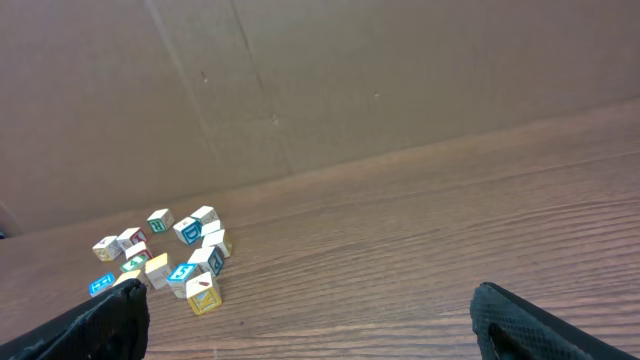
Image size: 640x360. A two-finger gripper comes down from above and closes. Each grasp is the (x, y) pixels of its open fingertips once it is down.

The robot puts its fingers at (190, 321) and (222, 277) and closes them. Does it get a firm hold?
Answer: Yes

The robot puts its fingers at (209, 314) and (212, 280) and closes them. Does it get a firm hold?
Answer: Yes

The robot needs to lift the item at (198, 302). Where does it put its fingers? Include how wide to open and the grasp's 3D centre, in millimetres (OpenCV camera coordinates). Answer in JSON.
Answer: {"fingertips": [[186, 308], [229, 287]], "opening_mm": 53, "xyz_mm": [-129, 141, 384]}

